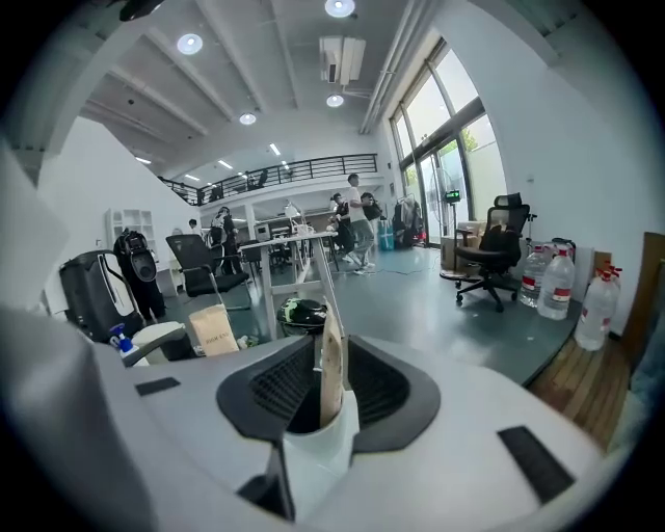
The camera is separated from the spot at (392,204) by 4.67 metres.
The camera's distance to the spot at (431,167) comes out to 2.89 metres.
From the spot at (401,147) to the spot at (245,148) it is 5.56 metres.
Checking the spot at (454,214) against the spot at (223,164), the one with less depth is the spot at (454,214).
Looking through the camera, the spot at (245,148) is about 4.77 metres away.
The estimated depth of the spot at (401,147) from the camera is 3.88 metres.
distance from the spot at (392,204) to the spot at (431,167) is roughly 1.84 metres
